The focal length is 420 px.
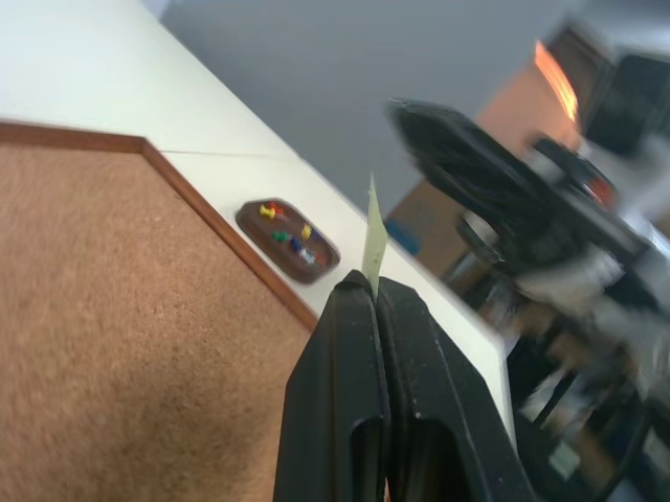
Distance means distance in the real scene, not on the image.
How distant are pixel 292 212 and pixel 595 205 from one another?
27.0cm

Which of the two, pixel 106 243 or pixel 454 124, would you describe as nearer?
pixel 454 124

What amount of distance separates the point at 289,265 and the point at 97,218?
0.470ft

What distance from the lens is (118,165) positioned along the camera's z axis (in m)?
0.26

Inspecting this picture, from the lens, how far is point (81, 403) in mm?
138

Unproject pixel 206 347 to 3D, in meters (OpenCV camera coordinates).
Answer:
(-0.061, 0.044, 0.194)

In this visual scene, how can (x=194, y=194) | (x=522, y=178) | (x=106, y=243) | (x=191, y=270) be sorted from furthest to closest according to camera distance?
(x=194, y=194) > (x=191, y=270) > (x=106, y=243) > (x=522, y=178)

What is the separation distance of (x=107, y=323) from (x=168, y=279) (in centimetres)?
4.7

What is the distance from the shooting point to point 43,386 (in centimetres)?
13.4

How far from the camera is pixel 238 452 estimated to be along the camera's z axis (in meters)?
0.16

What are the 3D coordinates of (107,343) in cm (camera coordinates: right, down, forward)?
(-9.0, 3.5, 16.1)

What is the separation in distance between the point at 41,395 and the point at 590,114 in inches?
9.37

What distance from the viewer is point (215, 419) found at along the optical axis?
16.7cm

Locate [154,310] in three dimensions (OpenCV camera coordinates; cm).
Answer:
(-8.4, 2.6, 19.0)

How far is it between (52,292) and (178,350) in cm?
5.5

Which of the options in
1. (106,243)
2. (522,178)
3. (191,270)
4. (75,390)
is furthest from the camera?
(191,270)

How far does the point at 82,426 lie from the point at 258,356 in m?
0.09

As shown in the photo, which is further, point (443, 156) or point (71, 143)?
point (71, 143)

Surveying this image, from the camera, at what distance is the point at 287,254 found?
1.062ft

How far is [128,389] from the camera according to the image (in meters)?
0.15

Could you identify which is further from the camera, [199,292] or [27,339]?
[199,292]

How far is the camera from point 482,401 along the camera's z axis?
6.2 centimetres

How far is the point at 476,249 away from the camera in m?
0.21
